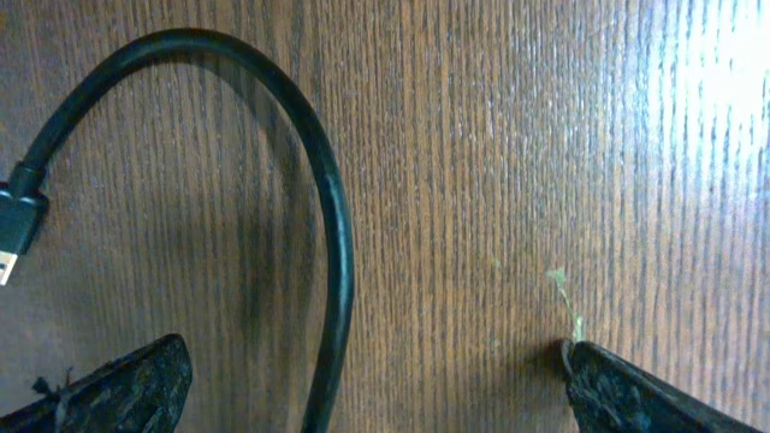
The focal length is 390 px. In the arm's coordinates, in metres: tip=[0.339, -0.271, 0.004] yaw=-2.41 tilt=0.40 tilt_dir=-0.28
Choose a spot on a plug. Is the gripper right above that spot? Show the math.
Plug: pixel (22, 200)
Going straight down, the gripper lands at: (392, 337)
Error right in the image ≈ -0.121 m
Error up in the image ≈ 0.036 m
Image right, in the arm's axes = (cos(yaw), sin(yaw)) = (cos(-2.41), sin(-2.41)) = (-0.744, -0.668)
Image up, in the arm's axes = (-sin(yaw), cos(yaw)) = (0.668, -0.744)
Move = error right × image right + error up × image up = -0.121 × (-0.744, -0.668) + 0.036 × (0.668, -0.744) = (0.114, 0.054) m
Target = tip + move = (0.339, -0.271) + (0.114, 0.054) = (0.453, -0.217) m
Distance to move = √(0.114² + 0.054²) = 0.126 m
Lined up (within 0.02 m)? 0.126 ≥ 0.02, so no
